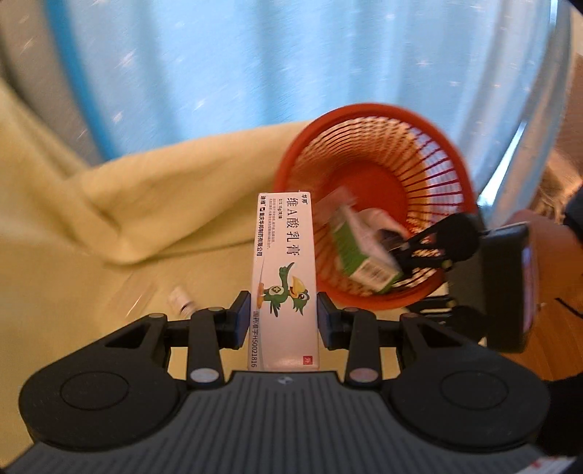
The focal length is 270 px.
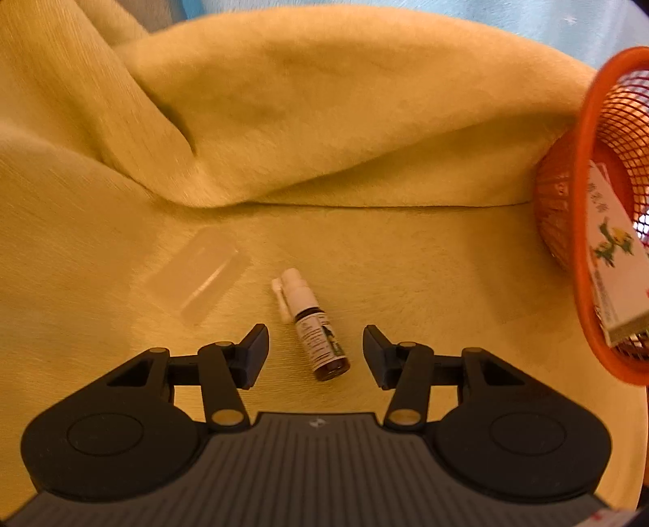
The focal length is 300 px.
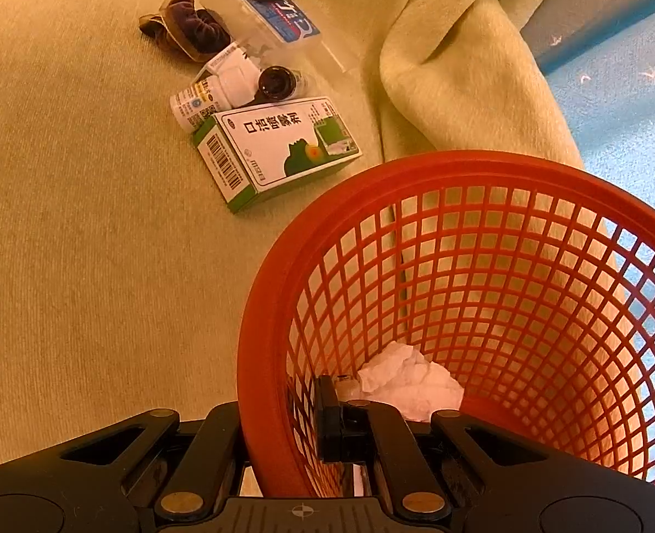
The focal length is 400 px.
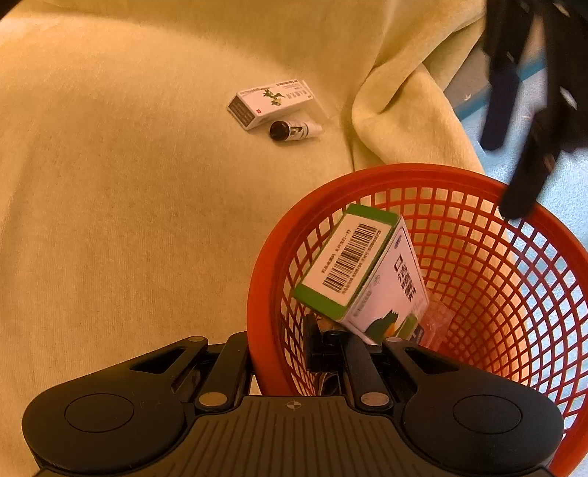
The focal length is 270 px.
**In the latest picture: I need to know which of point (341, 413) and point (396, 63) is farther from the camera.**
I'd go with point (396, 63).

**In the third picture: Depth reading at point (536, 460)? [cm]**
Looks like 6.6 centimetres.

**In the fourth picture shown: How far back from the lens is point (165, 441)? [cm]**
4.0 centimetres from the camera.

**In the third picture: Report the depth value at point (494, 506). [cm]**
Approximately 5.4 centimetres.

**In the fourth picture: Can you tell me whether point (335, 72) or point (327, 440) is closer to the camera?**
Going with point (327, 440).

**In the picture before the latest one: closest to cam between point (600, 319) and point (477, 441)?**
point (477, 441)

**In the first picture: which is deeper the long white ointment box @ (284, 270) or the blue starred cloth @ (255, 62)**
the blue starred cloth

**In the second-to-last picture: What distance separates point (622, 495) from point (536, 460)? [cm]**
It comes to 1.9 centimetres.

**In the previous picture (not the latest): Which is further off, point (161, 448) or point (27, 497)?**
Probably point (161, 448).

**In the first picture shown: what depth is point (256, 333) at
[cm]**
The camera is 12.9 centimetres from point (256, 333).

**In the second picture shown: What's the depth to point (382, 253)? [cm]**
It's roughly 23.0 centimetres from the lens.

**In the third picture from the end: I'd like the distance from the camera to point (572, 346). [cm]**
18.5 centimetres, roughly.

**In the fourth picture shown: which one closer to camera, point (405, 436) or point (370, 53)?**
The nearer one is point (405, 436).

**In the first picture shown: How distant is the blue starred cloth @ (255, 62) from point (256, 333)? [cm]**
Just about 40.9 centimetres.

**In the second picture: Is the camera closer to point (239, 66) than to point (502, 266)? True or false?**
True.

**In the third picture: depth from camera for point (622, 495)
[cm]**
5.1 centimetres from the camera.

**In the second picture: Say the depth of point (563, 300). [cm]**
I'd say 20.5 centimetres.

